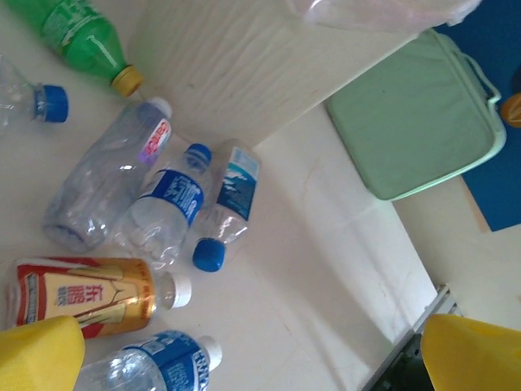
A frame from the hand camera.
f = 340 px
Q: gripper has to go right for the orange-labelled bottle at x=85, y=298? Reply YES or NO.
A: NO.
Q: Give the along-axis distance from the fingertip plane to the orange-labelled bottle at x=85, y=298. In inches, please.
A: Estimated 4.2 inches.
